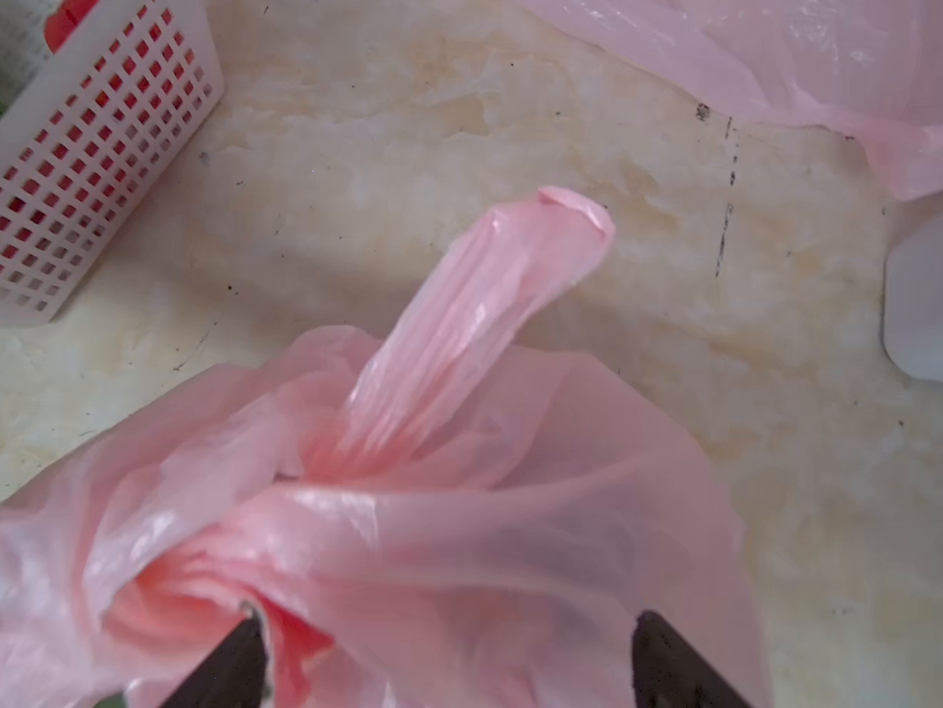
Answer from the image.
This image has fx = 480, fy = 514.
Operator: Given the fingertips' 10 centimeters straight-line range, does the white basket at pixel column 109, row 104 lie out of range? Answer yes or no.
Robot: Yes
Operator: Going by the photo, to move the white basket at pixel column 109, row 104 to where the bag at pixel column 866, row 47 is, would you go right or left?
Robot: Right
